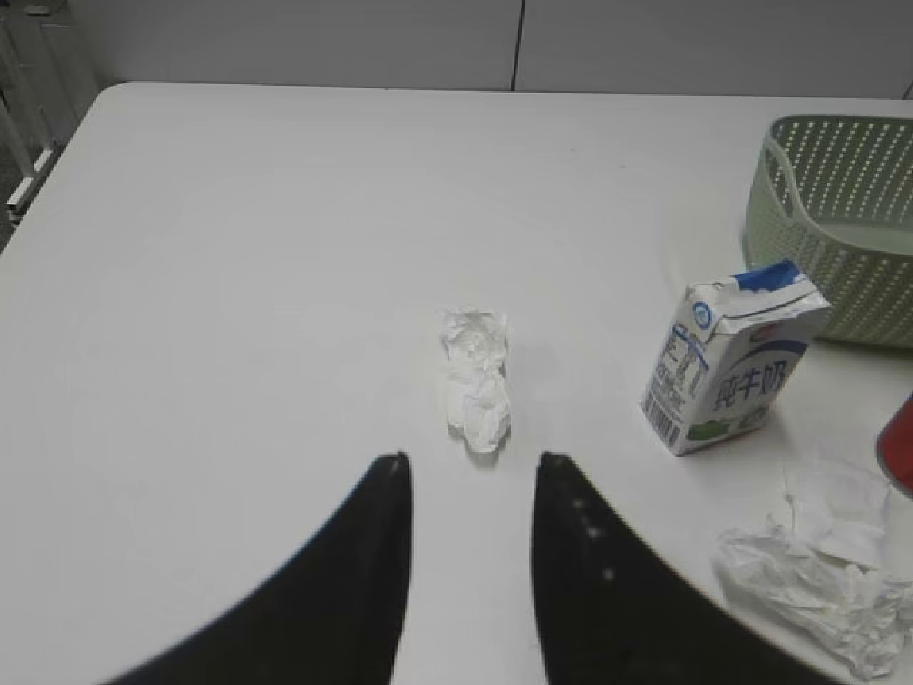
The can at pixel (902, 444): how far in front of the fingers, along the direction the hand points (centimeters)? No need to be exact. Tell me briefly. 23 cm from the fingertips.
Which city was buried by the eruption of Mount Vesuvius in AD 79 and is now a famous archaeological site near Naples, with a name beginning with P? Pompeii
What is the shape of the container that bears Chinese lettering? It is a rectangular box.
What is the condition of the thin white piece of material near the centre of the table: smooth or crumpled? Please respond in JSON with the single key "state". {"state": "crumpled"}
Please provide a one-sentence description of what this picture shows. A dark two-fingered gripper is positioned over a white table bearing pieces of thin white material, a milk carton, a green basket and a partly visible red object.
